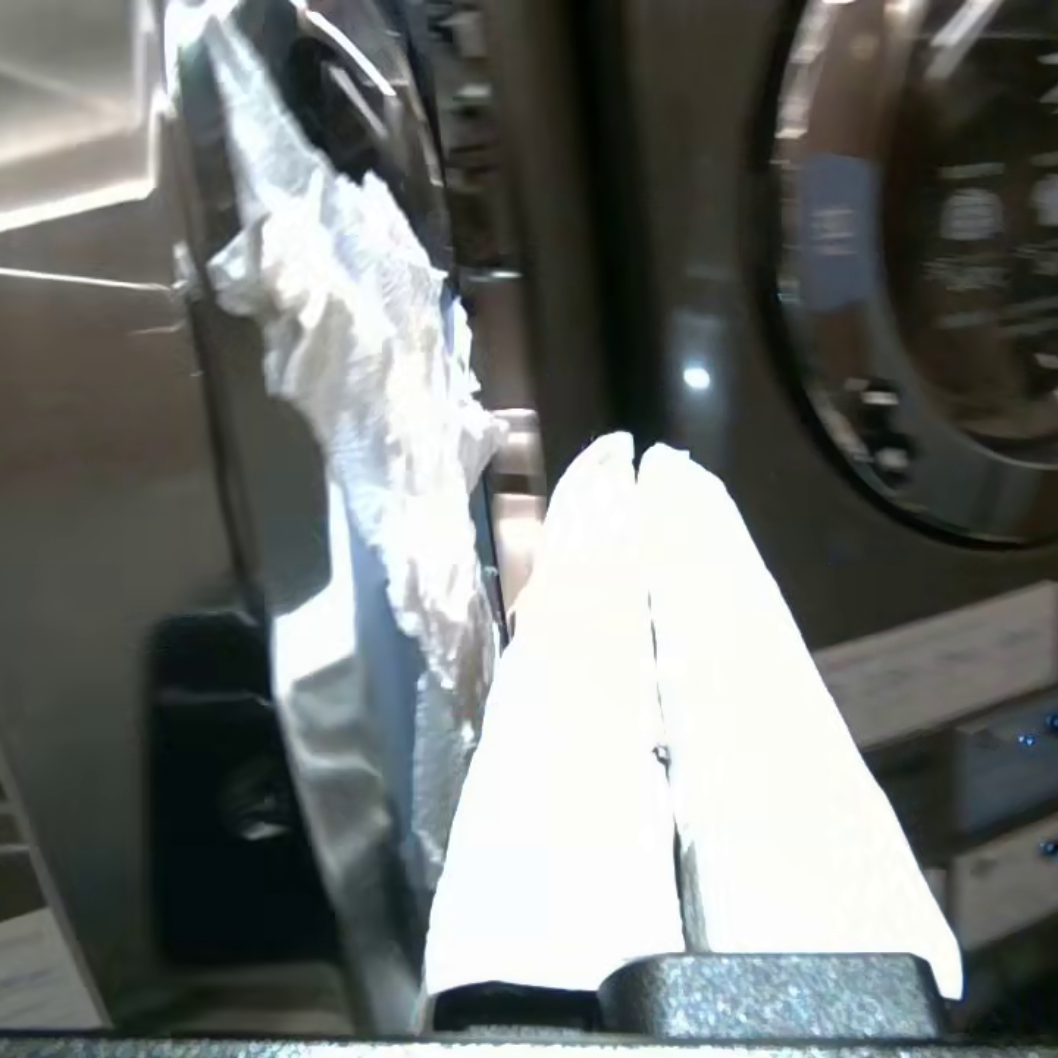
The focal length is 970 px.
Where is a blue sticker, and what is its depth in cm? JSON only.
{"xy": [836, 178], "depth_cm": 61.0}
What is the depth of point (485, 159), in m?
0.576
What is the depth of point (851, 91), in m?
0.598
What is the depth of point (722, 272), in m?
0.632
